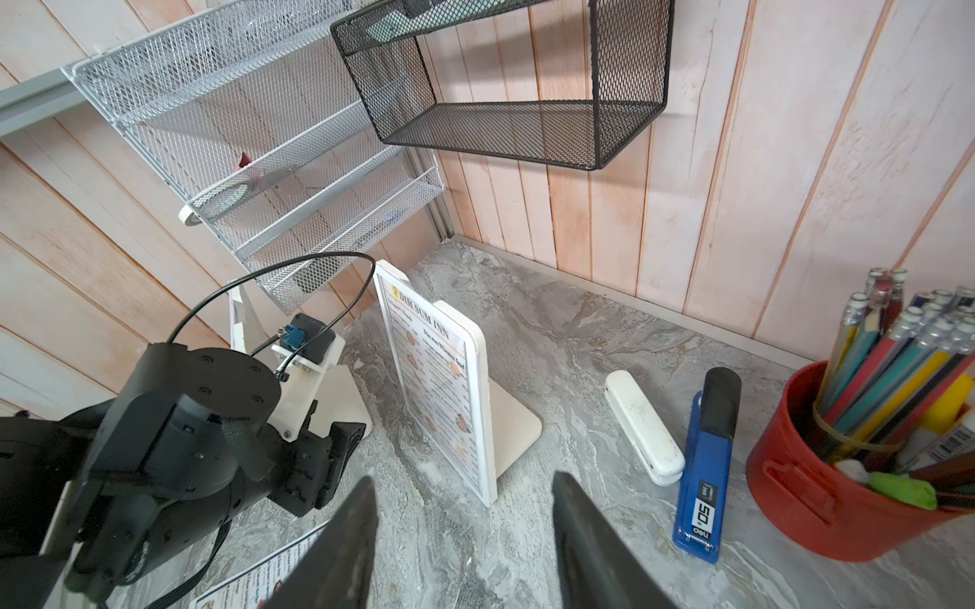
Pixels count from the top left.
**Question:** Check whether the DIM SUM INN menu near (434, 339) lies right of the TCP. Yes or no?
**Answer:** No

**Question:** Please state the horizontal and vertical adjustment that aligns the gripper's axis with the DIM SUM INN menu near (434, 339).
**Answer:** Left: 3.1 cm and down: 7.2 cm

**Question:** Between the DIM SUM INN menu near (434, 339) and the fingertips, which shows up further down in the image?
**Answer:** The fingertips

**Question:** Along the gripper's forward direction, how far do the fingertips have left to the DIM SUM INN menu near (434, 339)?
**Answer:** 18.8 cm

